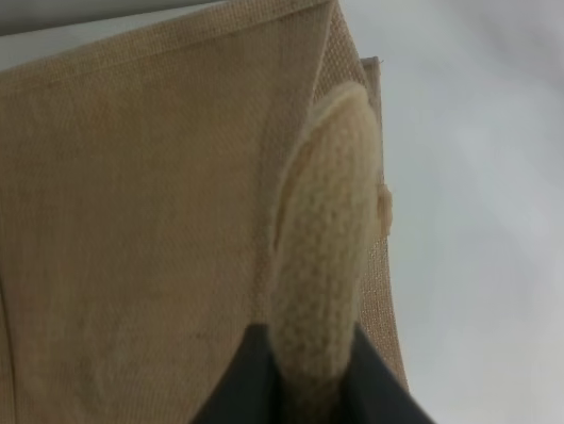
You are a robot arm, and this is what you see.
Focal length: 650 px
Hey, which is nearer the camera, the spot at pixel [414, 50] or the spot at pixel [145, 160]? the spot at pixel [145, 160]
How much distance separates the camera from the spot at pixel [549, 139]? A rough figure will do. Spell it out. thirty-nine centimetres
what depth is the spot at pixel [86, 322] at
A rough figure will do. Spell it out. thirty-one centimetres
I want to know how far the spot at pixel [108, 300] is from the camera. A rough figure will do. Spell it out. thirty-one centimetres
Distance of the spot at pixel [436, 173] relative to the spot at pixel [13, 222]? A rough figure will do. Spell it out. twenty-three centimetres
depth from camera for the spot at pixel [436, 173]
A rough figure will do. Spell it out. thirty-eight centimetres
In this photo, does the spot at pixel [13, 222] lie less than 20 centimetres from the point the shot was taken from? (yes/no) no
